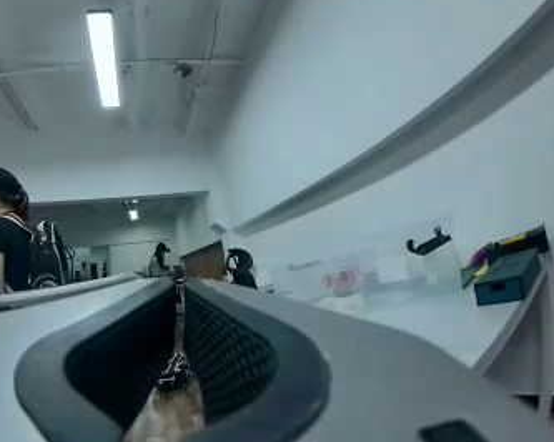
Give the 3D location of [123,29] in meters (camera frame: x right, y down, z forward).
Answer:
(-1.298, -1.761, 1.558)

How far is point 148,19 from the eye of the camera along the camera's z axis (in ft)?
5.487

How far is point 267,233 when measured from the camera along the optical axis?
3093mm

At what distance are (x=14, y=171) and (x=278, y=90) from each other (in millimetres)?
3787

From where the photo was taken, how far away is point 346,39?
1.328 meters

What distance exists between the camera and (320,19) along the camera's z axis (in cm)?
142.5

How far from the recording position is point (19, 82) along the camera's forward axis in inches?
63.53

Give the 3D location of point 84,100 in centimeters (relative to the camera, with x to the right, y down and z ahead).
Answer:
(-252.8, -157.2, 241.4)

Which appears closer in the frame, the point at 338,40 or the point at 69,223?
the point at 338,40

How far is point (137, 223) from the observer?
14.306 feet

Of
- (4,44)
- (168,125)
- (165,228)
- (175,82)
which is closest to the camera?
(4,44)

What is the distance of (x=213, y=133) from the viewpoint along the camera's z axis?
3681 millimetres

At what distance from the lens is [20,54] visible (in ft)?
4.333

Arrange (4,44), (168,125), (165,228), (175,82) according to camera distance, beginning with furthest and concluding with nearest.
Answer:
(165,228), (168,125), (175,82), (4,44)

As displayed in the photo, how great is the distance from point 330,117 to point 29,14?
2884mm

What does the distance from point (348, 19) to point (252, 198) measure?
2.041m

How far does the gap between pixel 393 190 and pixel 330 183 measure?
555mm

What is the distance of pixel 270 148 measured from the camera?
7.803ft

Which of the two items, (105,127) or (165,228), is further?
(165,228)

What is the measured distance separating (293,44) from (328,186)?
114.9cm

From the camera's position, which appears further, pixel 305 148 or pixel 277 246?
pixel 277 246

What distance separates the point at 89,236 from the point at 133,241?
874 mm

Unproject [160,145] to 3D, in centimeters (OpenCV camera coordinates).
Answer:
(-176.9, -115.0, 348.5)
